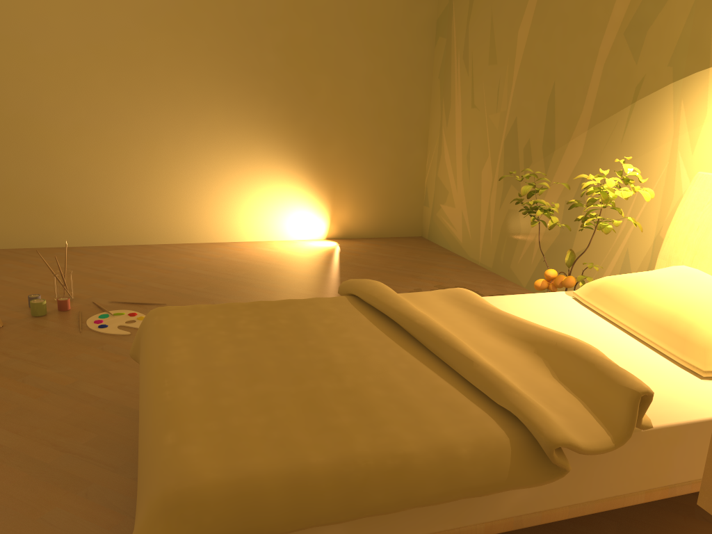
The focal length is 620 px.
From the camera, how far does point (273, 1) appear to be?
4591 mm

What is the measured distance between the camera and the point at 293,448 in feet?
4.13

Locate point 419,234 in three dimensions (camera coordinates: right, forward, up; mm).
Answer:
(565, 5479, 287)

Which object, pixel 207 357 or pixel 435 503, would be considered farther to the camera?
pixel 207 357

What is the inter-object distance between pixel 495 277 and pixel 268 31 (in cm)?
248

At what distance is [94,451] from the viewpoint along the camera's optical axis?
1.98 metres

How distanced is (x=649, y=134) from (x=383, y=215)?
2.63 meters

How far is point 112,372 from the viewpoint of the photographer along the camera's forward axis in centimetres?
255

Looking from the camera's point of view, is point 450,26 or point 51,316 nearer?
point 51,316

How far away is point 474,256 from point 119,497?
3.34 meters

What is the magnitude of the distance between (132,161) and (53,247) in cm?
86

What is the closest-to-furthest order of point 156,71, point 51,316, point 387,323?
point 387,323
point 51,316
point 156,71

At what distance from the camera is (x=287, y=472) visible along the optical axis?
1190 mm

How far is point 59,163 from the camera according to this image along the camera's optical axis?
4.41 m

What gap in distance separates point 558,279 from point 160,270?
252 centimetres

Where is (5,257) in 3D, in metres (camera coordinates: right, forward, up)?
(-2.39, 4.21, 0.06)

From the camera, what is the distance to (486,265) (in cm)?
446

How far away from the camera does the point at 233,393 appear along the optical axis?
1485 mm

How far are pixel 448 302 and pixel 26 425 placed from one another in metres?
1.53

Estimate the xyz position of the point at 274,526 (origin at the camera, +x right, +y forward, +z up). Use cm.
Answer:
(-15, 114, -48)

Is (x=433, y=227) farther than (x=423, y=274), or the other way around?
(x=433, y=227)

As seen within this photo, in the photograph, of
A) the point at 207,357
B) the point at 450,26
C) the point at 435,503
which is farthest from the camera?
the point at 450,26

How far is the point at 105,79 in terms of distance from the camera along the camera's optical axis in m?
4.36
